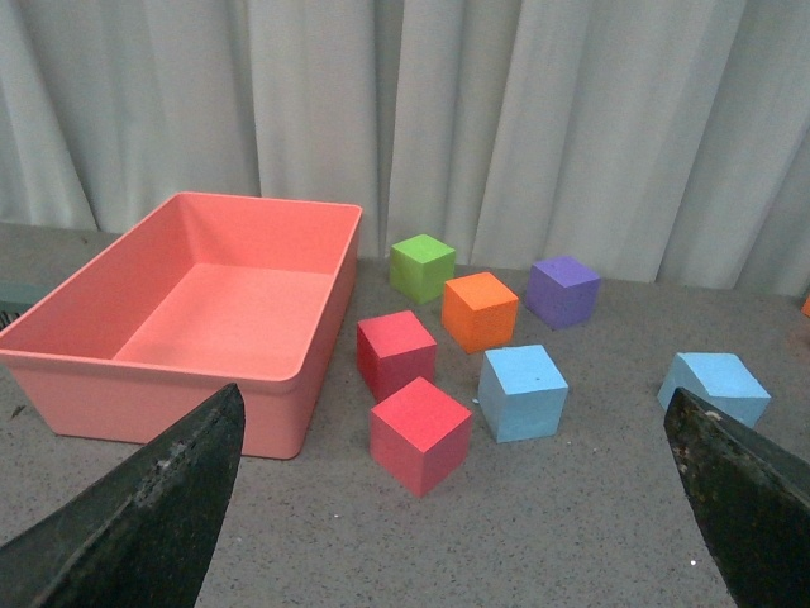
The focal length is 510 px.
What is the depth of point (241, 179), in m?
0.713
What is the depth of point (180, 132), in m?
0.657
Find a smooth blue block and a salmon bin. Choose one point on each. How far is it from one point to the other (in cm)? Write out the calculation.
Smooth blue block: at (522, 385), depth ≈ 43.3 cm
Salmon bin: at (223, 290), depth ≈ 63.8 cm
Difference in the image plane ≈ 34.2 cm
Depth difference = 63.8 - 43.3 = 20.5 cm
Distance = √(difference in the image plane² + depth difference²) = √(34.2² + 20.5²) = 39.9 cm
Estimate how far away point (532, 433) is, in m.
0.459
